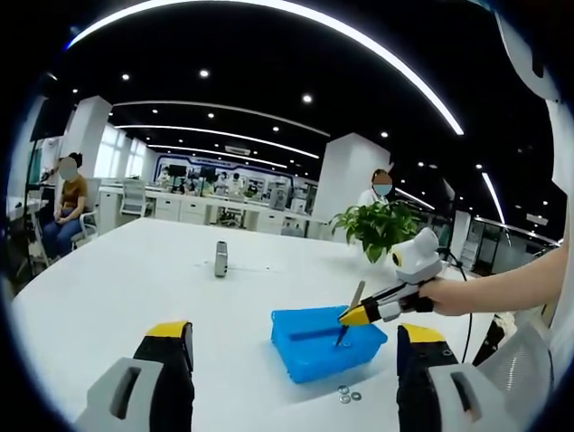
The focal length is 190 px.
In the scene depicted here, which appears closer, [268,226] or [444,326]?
[444,326]

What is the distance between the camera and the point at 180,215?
2277 mm

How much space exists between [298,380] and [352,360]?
0.289ft

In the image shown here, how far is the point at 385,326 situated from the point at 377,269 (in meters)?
0.51

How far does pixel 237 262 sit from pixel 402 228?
62.8cm

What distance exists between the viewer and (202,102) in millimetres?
2959

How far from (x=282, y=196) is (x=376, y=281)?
2.87m

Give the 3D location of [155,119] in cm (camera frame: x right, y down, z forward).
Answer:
(-316.0, -240.2, 335.8)

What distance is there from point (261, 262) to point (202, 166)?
17.133ft

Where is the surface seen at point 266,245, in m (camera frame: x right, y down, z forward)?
(-0.097, 0.138, 0.877)

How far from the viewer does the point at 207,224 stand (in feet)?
9.05

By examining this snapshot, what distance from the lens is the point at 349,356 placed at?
7.85 inches

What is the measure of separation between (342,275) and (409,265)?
454 millimetres

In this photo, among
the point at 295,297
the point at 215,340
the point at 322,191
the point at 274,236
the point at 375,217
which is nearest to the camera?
the point at 215,340

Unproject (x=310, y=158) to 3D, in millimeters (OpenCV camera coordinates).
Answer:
(638, -1619, 5126)

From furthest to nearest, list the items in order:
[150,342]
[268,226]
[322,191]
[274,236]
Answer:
[322,191] > [268,226] > [274,236] > [150,342]

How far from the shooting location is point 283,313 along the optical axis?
27.7cm

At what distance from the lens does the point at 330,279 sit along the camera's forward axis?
0.60 metres

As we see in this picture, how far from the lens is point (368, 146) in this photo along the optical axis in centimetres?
311.7

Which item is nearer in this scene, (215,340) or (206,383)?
(206,383)

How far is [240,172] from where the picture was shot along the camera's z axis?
5.13 m

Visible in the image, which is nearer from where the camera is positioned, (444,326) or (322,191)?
(444,326)

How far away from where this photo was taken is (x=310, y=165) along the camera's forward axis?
5185 mm
